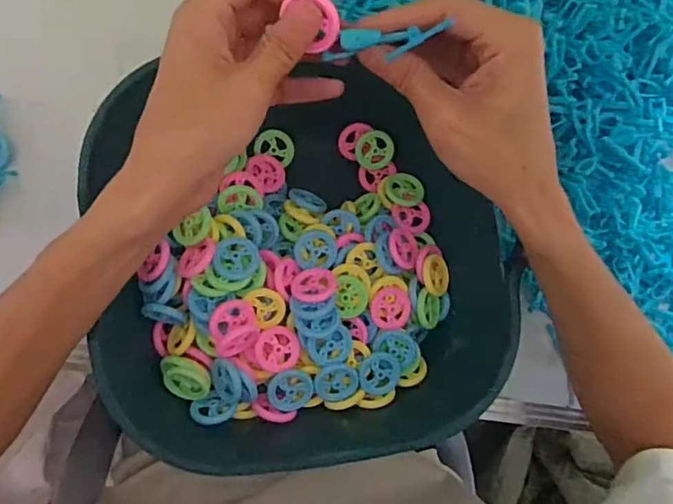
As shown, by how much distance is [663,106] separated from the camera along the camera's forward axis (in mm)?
424

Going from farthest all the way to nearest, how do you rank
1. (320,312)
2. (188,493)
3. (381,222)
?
(188,493) → (381,222) → (320,312)

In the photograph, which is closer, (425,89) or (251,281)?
(425,89)

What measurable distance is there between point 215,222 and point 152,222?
0.350 ft

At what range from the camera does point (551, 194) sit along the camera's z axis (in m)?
0.283

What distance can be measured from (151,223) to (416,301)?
0.195 meters

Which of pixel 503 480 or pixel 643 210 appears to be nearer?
pixel 643 210

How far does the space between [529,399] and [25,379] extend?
0.369 meters

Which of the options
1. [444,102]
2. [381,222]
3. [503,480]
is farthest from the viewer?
[503,480]

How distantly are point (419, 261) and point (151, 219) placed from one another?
19.8 cm

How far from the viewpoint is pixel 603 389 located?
1.199ft

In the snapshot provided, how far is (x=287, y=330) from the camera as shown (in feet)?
1.164

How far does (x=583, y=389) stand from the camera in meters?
0.376

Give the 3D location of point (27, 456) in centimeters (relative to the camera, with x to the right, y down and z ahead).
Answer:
(-27.5, 18.2, 48.1)

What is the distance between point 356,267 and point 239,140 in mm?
145

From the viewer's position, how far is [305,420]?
0.359 meters

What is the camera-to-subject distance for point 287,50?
26.1 centimetres

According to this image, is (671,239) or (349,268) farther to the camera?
(671,239)

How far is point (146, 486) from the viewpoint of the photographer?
456mm

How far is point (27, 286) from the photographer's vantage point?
0.257 meters

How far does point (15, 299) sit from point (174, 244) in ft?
0.354

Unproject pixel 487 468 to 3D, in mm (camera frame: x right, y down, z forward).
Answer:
(186, 267, 665)

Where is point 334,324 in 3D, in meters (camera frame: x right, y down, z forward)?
(-0.002, 0.047, 0.351)
